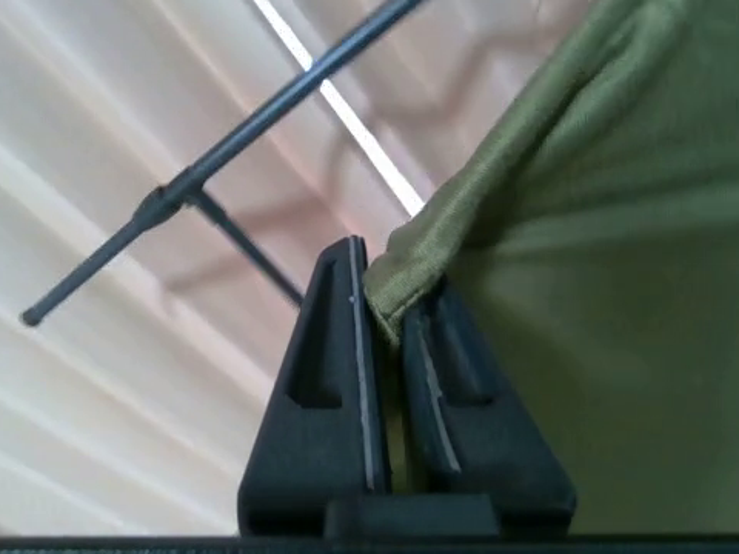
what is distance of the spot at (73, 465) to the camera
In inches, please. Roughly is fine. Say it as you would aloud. forty-one inches
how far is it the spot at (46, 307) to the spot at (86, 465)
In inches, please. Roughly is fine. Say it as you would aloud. twenty-three inches
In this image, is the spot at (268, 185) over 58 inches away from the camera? no
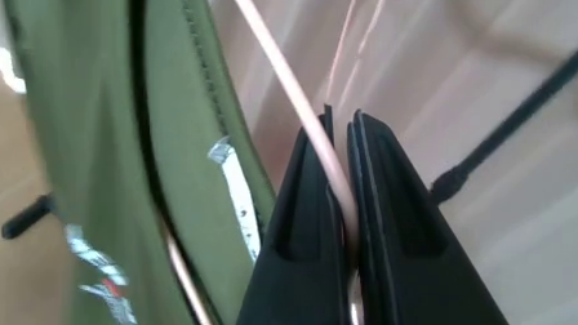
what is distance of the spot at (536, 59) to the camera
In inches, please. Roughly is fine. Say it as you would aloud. twenty-four inches
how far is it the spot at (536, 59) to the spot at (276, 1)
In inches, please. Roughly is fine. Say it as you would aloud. eighteen inches
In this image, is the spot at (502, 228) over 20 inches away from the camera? yes
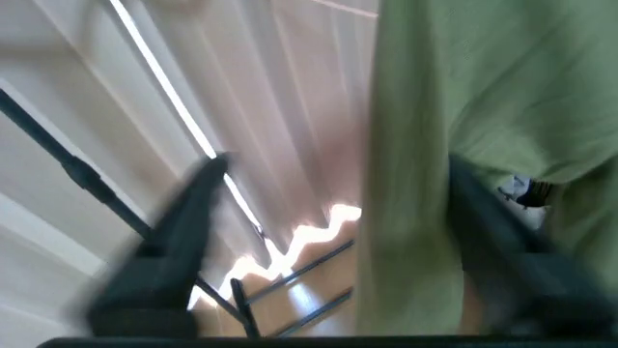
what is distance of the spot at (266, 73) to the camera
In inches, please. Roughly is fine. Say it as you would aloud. thirty inches
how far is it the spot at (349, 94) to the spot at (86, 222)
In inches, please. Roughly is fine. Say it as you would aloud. thirty inches
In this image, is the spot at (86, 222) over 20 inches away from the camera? yes
